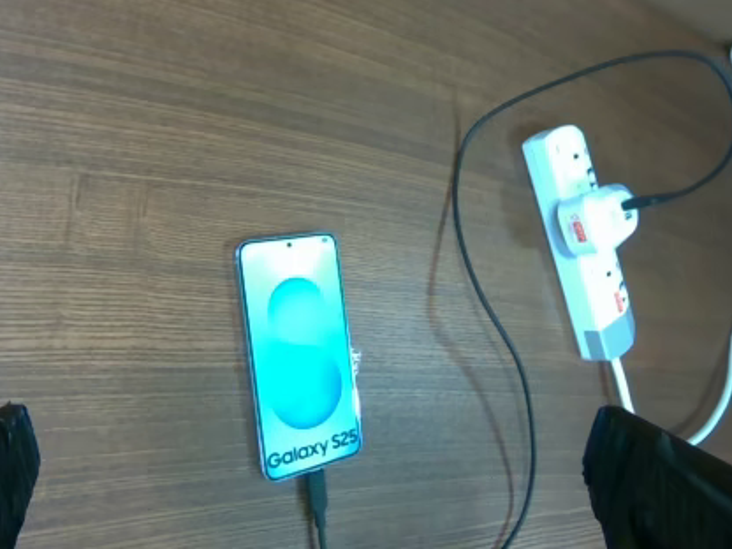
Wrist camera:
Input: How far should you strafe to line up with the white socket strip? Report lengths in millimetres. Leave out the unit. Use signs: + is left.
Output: -202
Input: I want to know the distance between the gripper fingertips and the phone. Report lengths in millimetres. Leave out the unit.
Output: 270
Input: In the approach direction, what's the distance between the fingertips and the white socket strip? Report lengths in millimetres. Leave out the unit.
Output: 393
